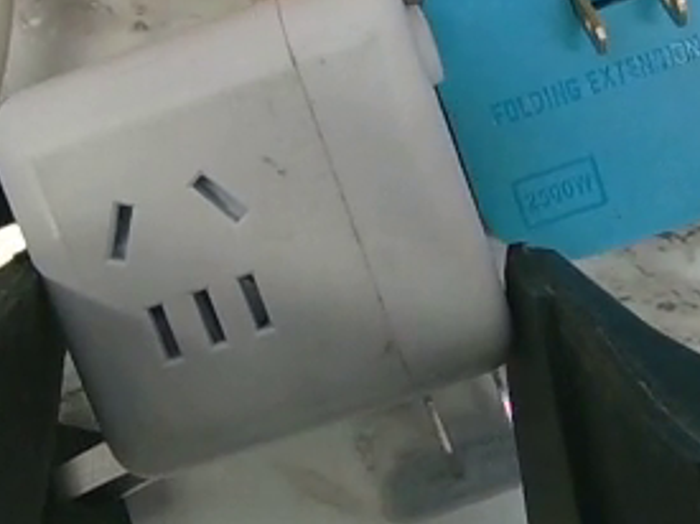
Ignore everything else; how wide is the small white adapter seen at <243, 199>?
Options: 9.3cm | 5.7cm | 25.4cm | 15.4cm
5.7cm
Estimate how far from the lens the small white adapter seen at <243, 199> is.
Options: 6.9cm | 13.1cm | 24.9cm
13.1cm
